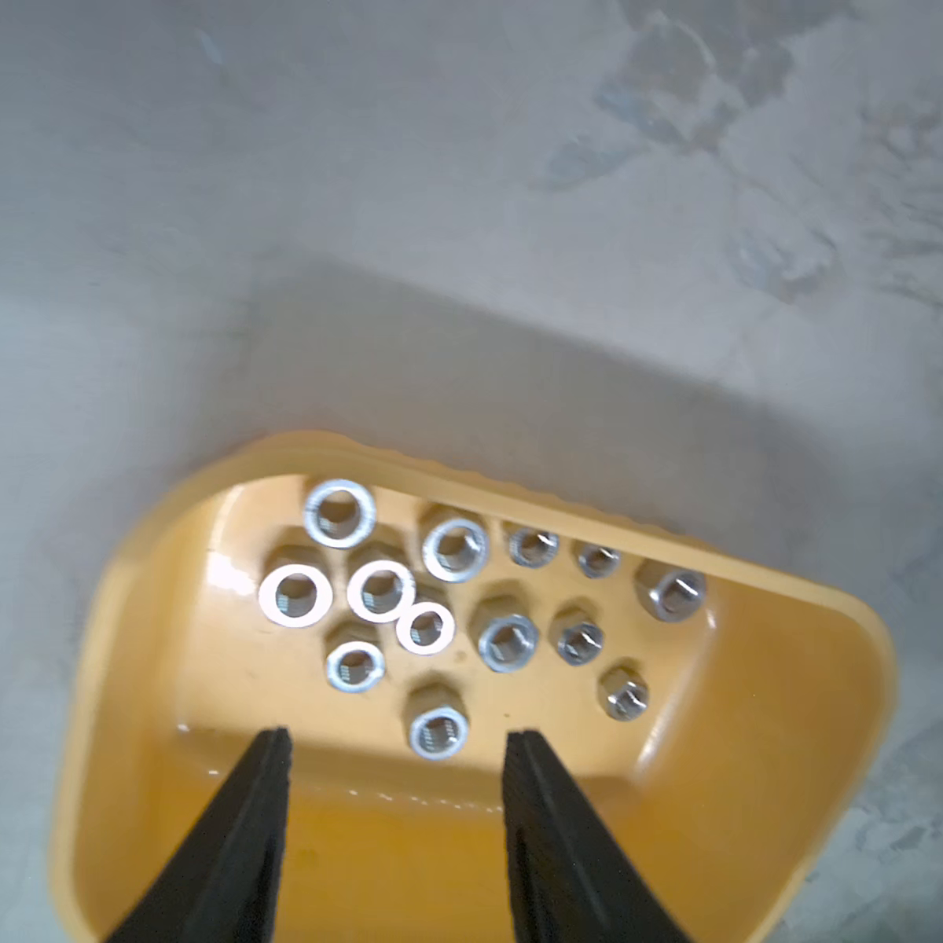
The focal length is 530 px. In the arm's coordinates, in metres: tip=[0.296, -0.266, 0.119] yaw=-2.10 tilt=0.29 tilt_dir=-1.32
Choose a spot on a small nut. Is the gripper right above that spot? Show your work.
Small nut: pixel (503, 623)
Going straight down, the gripper lands at: (351, 542)
Error right in the image ~ 0.055 m
Error up in the image ~ -0.034 m
Image right, in the arm's axes = (cos(yaw), sin(yaw)) = (cos(-2.10), sin(-2.10)) = (-0.505, -0.863)
Image up, in the arm's axes = (-sin(yaw), cos(yaw)) = (0.863, -0.505)
Move = error right * image right + error up * image up = 0.055 * (-0.505, -0.863) + (-0.034) * (0.863, -0.505) = (-0.057, -0.030) m
New position = tip + move = (0.296, -0.266) + (-0.057, -0.030) = (0.239, -0.296) m
Distance to move = sqrt((-0.057)**2 + (-0.030)**2) = 0.064 m
Lined up (within 0.02 m)? 0.064 >= 0.02, so no
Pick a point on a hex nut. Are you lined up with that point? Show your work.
Hex nut: pixel (294, 594)
Going straight down, the gripper lands at: (351, 542)
Error right in the image ~ -0.021 m
Error up in the image ~ -0.020 m
Image right, in the arm's axes = (cos(yaw), sin(yaw)) = (cos(-2.10), sin(-2.10)) = (-0.505, -0.863)
Image up, in the arm's axes = (-sin(yaw), cos(yaw)) = (0.863, -0.505)
Move = error right * image right + error up * image up = -0.021 * (-0.505, -0.863) + (-0.020) * (0.863, -0.505) = (-0.007, 0.028) m
New position = tip + move = (0.296, -0.266) + (-0.007, 0.028) = (0.289, -0.238) m
Distance to move = sqrt((-0.007)**2 + 0.028**2) = 0.029 m
Lined up (within 0.02 m)? 0.029 >= 0.02, so no
